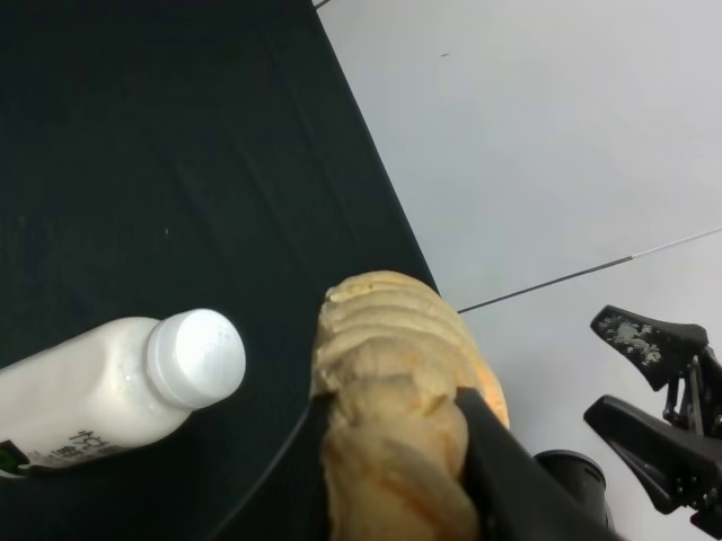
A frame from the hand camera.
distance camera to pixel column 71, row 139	40.4 cm
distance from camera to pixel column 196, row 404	25.7 cm
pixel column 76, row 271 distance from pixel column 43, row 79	11.8 cm
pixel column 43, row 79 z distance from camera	40.2 cm
